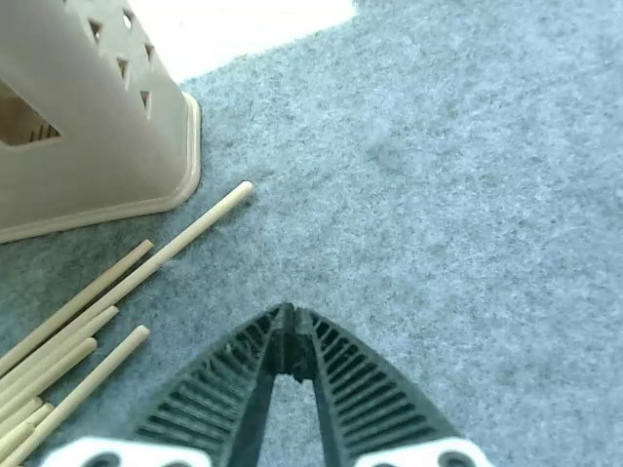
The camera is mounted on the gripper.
Please tell me the depth of the basket at pixel <108, 127> as seen from the camera. -> 6.4 in from the camera.
what is distance between pixel <600, 52> and the basket at pixel <108, 127> -> It comes to 8.7 in.
What is the depth value of pixel <600, 52>? -> 8.1 in.
What's the range from the camera to pixel <53, 66>? -> Roughly 5.4 in.
Who's farther from the camera here, pixel <436, 120> or pixel <366, 287>? -> It would be pixel <436, 120>.
How far away does pixel <133, 370> sit from the point where this was shot? -> Its depth is about 7.0 in.
What is the Euclidean distance between pixel <53, 66> and pixel <19, 442>? -> I get 5.5 in.
